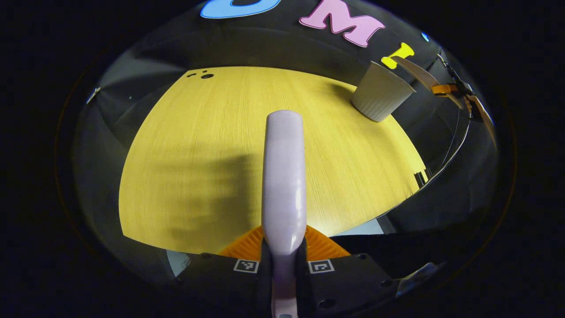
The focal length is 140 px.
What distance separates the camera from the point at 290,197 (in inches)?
4.22

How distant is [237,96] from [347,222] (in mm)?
441

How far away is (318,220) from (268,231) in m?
0.15

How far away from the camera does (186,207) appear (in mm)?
180

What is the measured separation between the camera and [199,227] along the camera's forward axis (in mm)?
169

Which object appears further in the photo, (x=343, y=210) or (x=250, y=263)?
(x=343, y=210)

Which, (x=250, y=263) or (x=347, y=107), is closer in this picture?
(x=250, y=263)

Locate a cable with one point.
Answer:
[457,150]

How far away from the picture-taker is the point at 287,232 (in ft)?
0.32

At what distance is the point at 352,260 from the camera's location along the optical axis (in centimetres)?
6.1

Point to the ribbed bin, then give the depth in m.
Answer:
[379, 95], 0.332 m

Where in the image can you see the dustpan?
[419,73]

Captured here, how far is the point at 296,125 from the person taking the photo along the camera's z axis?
13.4 centimetres

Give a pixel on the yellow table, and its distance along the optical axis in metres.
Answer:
(185,177), 0.205 metres

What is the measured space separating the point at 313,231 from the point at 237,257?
7.2cm

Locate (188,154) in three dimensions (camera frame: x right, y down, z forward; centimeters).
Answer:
(-18.0, -1.6, 22.8)

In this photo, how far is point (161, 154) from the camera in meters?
0.21

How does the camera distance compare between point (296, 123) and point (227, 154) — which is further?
point (227, 154)

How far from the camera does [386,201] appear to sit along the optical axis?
0.27 m

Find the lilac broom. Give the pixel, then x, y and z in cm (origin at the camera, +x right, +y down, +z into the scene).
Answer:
(284,177), at (0.1, 1.4, 11.3)

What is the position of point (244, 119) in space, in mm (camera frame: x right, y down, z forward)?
(-87, -111, 302)

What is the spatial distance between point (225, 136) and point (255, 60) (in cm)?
49.0
